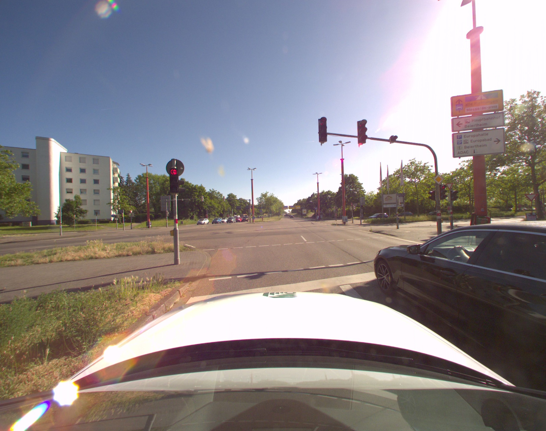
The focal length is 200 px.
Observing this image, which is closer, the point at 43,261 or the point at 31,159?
the point at 43,261

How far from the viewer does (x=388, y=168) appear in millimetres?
36690

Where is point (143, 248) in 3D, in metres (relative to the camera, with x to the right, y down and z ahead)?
(-6.30, 1.59, 9.66)

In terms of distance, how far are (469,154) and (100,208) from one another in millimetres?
73607

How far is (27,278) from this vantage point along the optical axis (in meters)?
5.75

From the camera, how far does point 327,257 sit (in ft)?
24.5

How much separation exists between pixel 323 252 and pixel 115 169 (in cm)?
7318

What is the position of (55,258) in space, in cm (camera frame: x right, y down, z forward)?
(-895, 176, 828)

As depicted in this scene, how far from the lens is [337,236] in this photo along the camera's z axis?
14.2m

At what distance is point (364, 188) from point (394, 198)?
1305 inches

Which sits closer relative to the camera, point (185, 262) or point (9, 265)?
point (185, 262)

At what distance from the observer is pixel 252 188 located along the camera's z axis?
1904 inches

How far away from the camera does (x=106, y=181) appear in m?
56.7

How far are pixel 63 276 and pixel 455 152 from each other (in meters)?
15.8

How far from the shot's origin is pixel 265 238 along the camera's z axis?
45.7 feet

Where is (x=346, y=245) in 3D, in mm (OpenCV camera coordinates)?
(3592, 1565, 10537)

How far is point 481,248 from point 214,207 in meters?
80.6

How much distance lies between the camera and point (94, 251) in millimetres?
9236

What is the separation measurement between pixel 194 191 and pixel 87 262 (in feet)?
195

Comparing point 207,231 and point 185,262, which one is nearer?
point 185,262

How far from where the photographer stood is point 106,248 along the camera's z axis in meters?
9.76

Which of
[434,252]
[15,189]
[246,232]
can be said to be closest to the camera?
[434,252]

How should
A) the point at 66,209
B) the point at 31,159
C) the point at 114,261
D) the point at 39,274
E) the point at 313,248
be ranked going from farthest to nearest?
the point at 31,159, the point at 66,209, the point at 313,248, the point at 114,261, the point at 39,274
